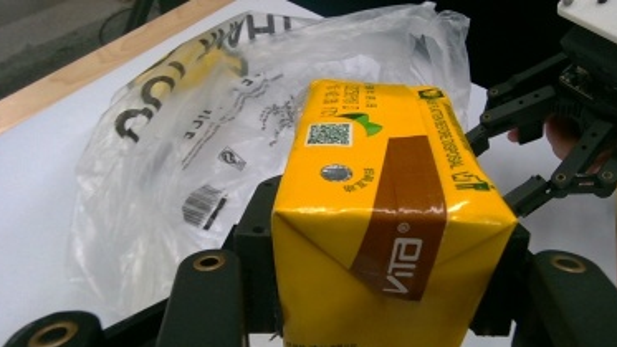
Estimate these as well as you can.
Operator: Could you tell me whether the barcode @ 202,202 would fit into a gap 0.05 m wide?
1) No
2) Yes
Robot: 2
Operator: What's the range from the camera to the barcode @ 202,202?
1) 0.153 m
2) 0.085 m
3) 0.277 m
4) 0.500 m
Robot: 3
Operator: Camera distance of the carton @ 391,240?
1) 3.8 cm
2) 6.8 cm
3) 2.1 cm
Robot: 2
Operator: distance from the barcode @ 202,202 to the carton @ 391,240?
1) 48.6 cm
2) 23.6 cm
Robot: 2
